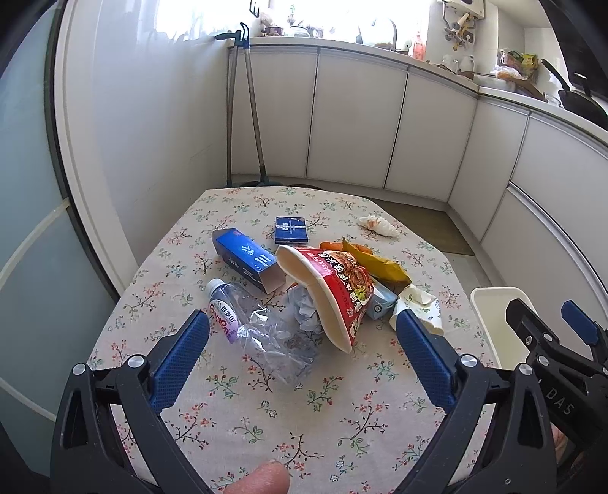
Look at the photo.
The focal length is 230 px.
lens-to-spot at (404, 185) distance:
110.6 centimetres.
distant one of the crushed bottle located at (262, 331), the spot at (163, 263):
The spot at (163, 263).
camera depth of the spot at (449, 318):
32.5 centimetres.
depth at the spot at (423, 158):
99.7 centimetres.
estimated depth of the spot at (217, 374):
24.0 centimetres.
